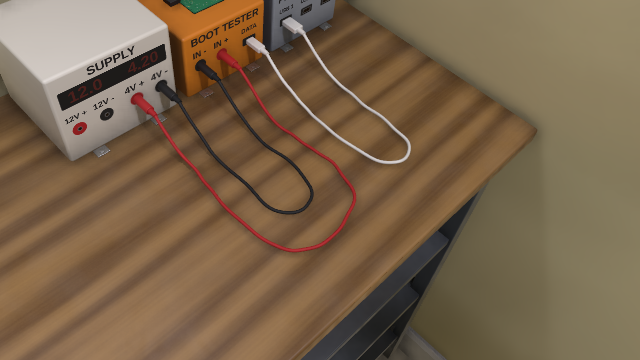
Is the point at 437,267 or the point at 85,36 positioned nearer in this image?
the point at 85,36

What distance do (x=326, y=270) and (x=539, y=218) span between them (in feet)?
1.38

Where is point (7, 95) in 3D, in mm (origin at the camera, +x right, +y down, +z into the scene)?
(-388, -105, 714)

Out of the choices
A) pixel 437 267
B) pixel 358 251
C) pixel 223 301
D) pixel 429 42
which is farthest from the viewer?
pixel 437 267

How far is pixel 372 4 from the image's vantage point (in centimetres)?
88.3

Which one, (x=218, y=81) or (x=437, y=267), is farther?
(x=437, y=267)

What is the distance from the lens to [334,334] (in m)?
0.84

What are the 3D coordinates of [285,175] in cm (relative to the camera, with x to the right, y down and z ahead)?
(-4.1, -0.5, 68.3)

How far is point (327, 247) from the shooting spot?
24.73 inches

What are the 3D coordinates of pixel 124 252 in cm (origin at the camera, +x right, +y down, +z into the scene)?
(-20.4, 7.5, 59.8)

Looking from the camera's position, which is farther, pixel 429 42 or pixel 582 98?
pixel 429 42

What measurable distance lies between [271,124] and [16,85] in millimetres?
295

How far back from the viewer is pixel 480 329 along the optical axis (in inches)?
44.89

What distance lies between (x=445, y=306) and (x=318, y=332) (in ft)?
2.23

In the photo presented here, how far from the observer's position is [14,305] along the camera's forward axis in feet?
1.81

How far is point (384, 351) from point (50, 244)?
3.149 feet

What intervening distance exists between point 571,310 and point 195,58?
2.300ft

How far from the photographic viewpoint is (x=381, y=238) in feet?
2.11

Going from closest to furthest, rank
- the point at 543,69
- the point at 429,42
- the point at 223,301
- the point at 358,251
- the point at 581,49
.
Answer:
the point at 223,301 < the point at 358,251 < the point at 581,49 < the point at 543,69 < the point at 429,42

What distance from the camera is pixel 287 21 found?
784 millimetres

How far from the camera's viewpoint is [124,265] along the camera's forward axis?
0.59 metres

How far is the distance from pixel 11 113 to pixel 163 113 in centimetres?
17.9

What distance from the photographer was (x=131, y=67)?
636 millimetres
